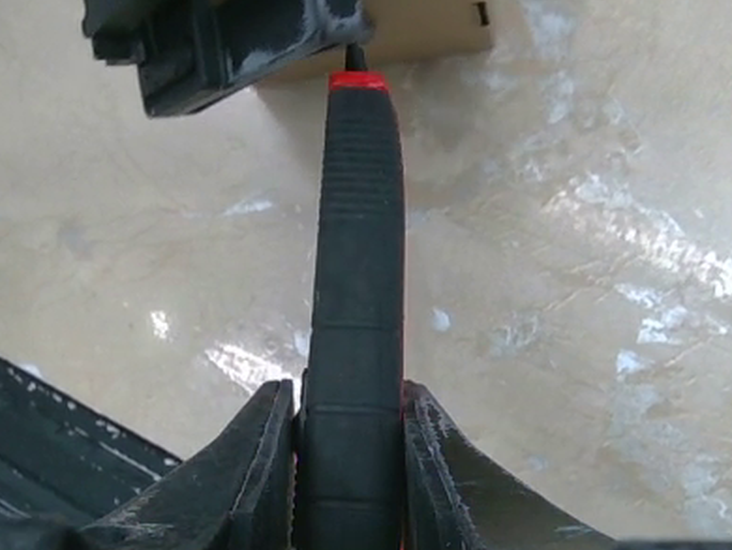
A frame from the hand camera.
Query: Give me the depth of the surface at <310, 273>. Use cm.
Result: Approximately 33.0 centimetres.
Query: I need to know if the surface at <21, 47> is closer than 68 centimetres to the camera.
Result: Yes.
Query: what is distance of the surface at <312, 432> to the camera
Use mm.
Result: Approximately 123 millimetres.
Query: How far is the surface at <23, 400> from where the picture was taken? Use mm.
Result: Approximately 355 millimetres.
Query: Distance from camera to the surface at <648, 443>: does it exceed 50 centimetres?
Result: No.
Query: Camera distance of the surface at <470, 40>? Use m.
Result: Approximately 0.309 metres.
